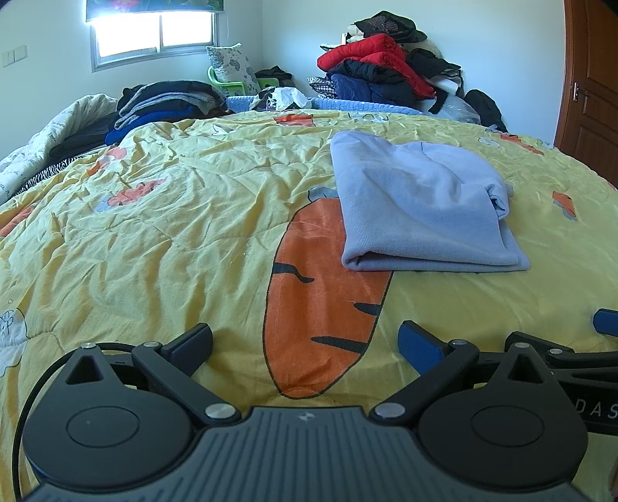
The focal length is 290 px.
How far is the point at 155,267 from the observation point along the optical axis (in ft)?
0.608

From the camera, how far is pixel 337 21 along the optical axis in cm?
175.8

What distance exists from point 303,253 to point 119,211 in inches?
8.33

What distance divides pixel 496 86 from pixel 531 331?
2.116 metres

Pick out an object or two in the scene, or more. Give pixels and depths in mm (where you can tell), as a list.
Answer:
- yellow carrot-print bedspread [174, 232]: 222 mm
- pillow [231, 73]: 1728 mm
- wooden door [590, 77]
- light lavender-blue garment [417, 205]: 212 mm

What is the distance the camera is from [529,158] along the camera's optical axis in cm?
45.4

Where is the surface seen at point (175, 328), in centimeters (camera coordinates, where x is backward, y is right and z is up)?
(-14.5, -7.2, -4.0)

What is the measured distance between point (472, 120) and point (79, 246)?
1818 millimetres

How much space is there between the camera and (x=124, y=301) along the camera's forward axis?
0.520 ft

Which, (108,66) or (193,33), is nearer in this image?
(108,66)

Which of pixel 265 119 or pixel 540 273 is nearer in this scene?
pixel 540 273

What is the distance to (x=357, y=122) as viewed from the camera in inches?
21.69

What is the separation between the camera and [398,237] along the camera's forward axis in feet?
0.583

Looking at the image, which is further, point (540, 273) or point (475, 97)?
point (475, 97)

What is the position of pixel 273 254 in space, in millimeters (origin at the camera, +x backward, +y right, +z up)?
(-195, -22, 2)

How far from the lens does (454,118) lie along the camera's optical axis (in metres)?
1.372

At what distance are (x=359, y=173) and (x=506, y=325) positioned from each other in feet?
0.529

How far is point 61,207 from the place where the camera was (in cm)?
26.1
